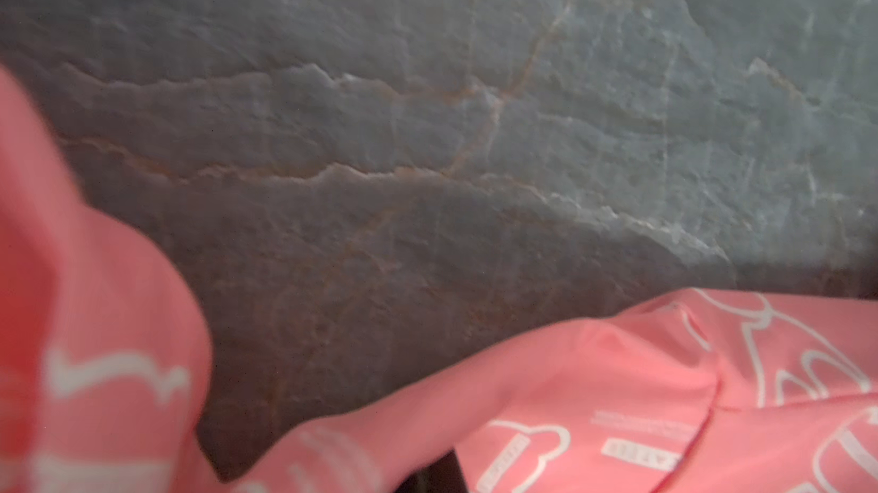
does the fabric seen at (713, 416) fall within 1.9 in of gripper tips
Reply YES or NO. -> NO.
